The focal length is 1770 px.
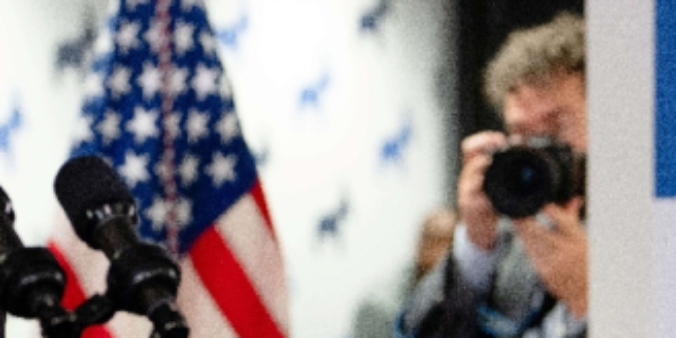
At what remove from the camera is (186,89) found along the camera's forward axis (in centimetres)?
303

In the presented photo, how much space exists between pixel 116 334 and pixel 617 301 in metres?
0.91

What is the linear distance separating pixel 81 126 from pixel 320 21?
496 cm

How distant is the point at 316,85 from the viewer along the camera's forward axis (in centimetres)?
782

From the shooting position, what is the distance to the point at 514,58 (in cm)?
292

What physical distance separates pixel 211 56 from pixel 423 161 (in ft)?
17.9

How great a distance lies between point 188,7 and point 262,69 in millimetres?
4499

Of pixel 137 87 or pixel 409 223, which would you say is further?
pixel 409 223

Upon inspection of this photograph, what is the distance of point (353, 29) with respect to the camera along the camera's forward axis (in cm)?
809

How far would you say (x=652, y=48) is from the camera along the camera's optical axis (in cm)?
233

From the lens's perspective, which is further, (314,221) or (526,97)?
(314,221)

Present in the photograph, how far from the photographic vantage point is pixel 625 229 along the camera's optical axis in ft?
7.68

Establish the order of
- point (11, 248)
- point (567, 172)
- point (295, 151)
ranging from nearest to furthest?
point (11, 248) → point (567, 172) → point (295, 151)

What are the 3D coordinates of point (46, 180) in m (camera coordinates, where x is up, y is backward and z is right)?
(-0.04, -6.32, -1.05)

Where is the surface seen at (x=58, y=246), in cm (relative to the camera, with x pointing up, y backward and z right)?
(-13, -289, -46)

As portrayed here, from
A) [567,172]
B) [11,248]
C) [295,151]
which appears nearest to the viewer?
[11,248]

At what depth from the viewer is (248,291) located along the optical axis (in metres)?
3.03

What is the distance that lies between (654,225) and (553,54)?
63 cm

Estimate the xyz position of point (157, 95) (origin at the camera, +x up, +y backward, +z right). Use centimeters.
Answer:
(12, -300, -31)

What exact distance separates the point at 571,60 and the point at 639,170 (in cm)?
59

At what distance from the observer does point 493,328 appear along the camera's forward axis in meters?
2.79

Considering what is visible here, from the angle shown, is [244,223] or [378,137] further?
[378,137]

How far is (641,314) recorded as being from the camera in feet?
7.64
